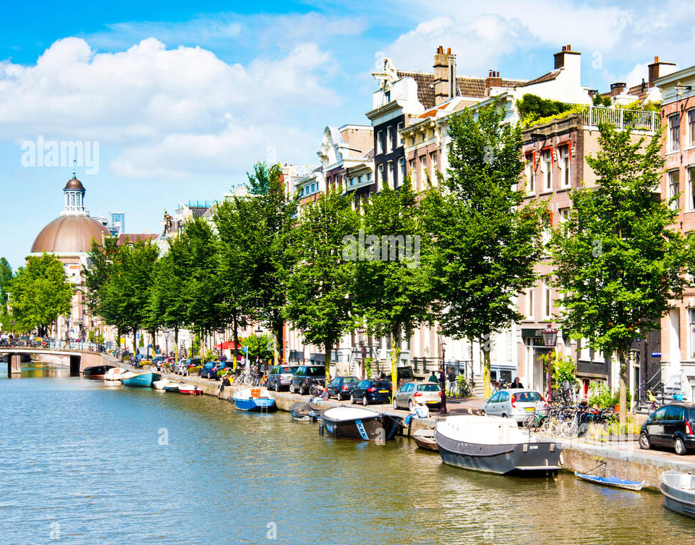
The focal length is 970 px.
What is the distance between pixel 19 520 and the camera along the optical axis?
33790 millimetres

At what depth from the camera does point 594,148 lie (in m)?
62.0

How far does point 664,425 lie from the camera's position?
36543 mm

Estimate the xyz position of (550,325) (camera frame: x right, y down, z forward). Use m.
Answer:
(12.60, 3.27, 59.82)

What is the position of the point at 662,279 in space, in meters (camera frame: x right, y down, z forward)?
(13.99, 0.29, 42.66)

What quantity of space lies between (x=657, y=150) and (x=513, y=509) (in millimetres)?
18814

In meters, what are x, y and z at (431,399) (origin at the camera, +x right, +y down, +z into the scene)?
(4.84, 7.29, 55.79)

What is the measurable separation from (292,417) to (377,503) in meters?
31.9

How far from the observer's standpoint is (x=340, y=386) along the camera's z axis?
66789 mm

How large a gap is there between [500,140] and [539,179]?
9.41 m

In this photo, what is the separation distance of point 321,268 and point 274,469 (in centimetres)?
3181

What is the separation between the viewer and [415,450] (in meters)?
48.9

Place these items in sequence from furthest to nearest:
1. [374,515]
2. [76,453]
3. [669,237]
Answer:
[76,453], [669,237], [374,515]

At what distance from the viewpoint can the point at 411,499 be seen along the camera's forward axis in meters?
35.4

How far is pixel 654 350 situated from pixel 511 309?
11343 millimetres

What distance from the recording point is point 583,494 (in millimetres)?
34549

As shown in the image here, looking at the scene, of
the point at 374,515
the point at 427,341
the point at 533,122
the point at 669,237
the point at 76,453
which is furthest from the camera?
the point at 427,341

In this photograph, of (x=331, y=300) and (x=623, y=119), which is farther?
(x=331, y=300)

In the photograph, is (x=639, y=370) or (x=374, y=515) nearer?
(x=374, y=515)

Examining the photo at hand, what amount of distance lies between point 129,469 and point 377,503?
15651 mm

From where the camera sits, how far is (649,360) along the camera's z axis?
5488 centimetres

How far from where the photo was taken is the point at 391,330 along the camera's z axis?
63.5 metres

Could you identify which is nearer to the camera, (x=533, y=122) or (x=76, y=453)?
(x=76, y=453)
